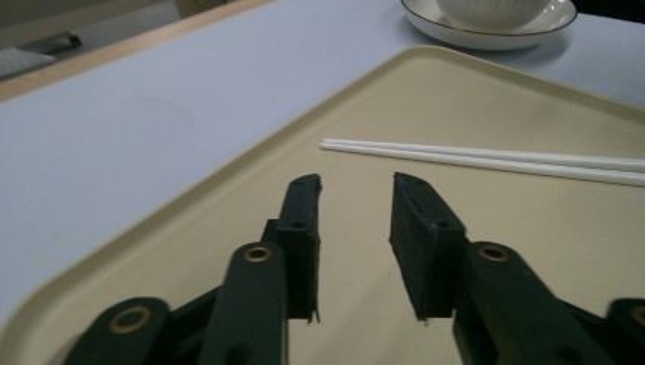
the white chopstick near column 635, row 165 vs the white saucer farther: The white saucer
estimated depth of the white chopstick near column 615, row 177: 21.0 centimeters
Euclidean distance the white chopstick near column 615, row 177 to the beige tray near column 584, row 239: 6.1 centimeters
